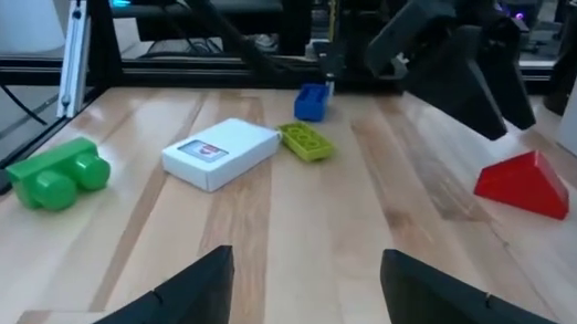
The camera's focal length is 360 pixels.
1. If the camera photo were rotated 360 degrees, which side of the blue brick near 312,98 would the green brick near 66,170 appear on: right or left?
left
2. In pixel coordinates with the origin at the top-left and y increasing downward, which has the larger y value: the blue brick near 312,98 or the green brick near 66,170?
the green brick
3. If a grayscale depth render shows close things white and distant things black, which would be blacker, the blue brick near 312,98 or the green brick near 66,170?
the blue brick
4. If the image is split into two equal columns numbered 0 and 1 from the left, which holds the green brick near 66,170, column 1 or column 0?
column 0
